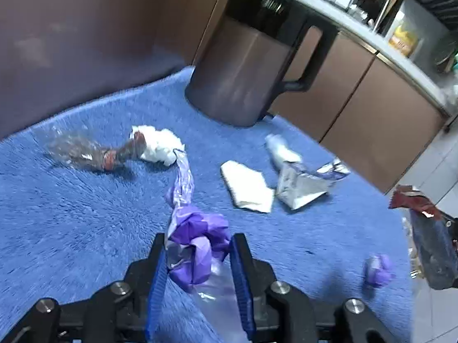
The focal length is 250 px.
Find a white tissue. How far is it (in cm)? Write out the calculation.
Pixel: (162, 143)
Endpoints: (152, 162), (160, 130)
Span in pixels = √((160 − 152)² + (162 − 130)²) = 33 px
Physical span ≈ 3.9 cm
Depth = focal length × physical span ÷ span in pixels = 250 × 3.9 ÷ 33 = 29.5 cm
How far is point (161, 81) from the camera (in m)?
0.457
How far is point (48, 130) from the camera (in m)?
0.266
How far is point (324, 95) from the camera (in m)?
0.975
